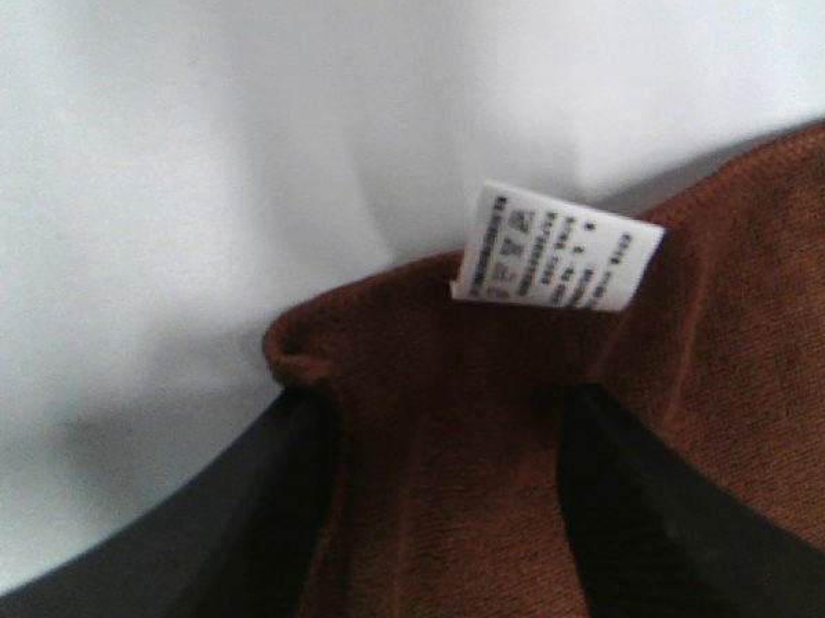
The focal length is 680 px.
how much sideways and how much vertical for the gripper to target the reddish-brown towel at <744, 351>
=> Right: 2.4 inches, up: 0.3 inches
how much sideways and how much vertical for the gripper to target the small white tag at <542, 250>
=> Right: 0.7 inches, up: 1.3 inches
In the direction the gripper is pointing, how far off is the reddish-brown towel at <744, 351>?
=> Around 0.7 inches
